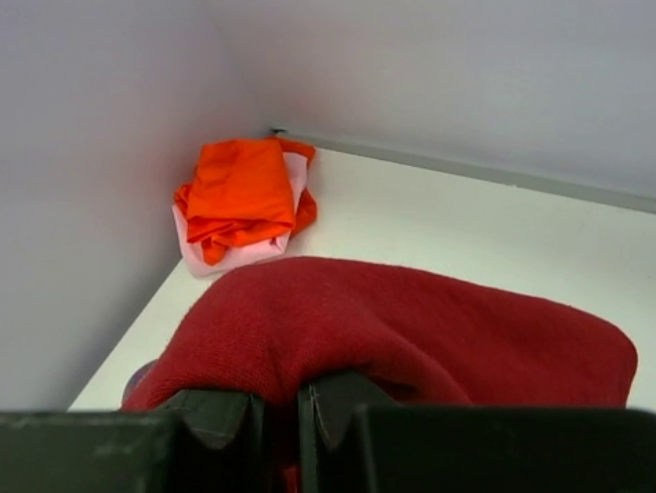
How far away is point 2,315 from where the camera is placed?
0.729 metres

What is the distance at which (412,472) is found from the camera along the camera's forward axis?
0.036 meters

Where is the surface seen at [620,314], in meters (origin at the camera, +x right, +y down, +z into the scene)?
(0.335, 0.078, 0.650)

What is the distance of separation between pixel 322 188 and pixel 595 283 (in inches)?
17.25

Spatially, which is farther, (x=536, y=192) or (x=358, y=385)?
(x=536, y=192)

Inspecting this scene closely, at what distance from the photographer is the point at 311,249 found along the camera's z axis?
856 millimetres

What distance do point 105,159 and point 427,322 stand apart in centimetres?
77.6

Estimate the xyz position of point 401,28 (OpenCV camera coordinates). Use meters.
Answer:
(0.096, -0.289, 0.728)

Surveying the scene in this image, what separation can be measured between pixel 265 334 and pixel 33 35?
0.736m

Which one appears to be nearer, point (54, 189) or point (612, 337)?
point (612, 337)

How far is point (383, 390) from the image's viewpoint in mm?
92

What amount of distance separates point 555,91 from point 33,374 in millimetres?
833

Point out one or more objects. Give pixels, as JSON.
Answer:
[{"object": "cloth", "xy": [399, 323]}]

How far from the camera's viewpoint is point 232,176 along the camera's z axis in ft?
2.882

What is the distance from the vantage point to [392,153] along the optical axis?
0.935m

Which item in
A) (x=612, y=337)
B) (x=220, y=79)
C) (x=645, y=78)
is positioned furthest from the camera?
(x=220, y=79)

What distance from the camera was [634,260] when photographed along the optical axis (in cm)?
68.4

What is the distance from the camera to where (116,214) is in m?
0.845
